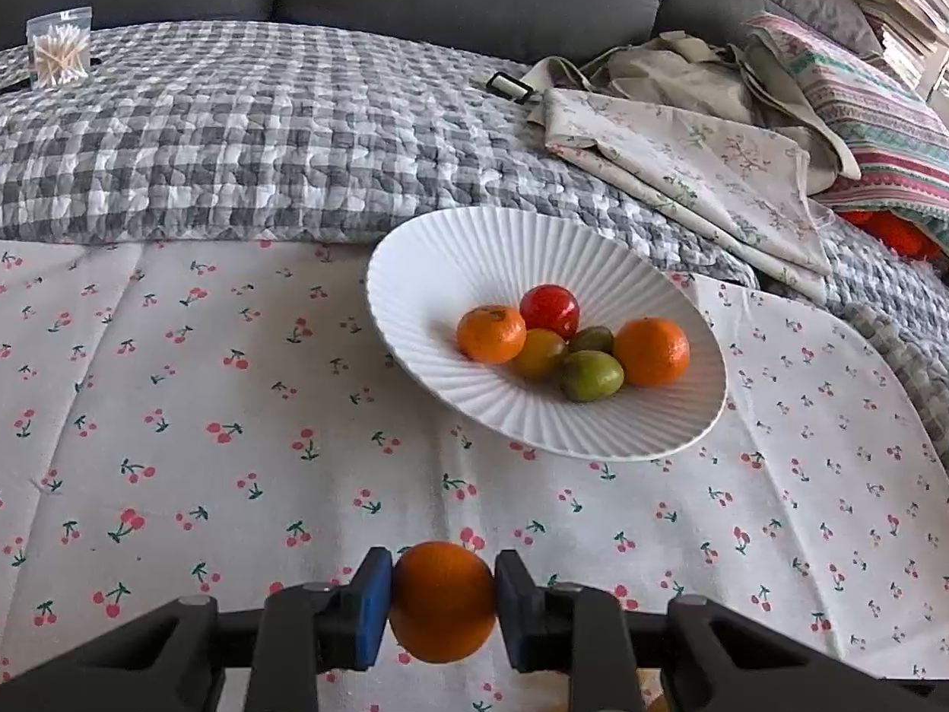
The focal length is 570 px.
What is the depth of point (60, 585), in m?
0.191
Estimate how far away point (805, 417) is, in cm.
35.2
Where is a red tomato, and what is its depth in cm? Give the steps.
Location: (547, 306)
Edge pixels: (521, 300), (578, 317)
Size in pixels = √((578 − 521)² + (317 − 300)²) = 59 px
Real size ≈ 3.5 cm
Distance from the camera = focal length × real size ÷ size in pixels = 570 × 3.5 ÷ 59 = 33.8 cm
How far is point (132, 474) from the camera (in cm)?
23.3
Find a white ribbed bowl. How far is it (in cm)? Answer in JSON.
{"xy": [445, 262], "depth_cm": 33.8}
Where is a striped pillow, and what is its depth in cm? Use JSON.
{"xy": [868, 125], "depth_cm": 47.7}
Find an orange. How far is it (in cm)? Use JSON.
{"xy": [441, 615], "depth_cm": 13.4}
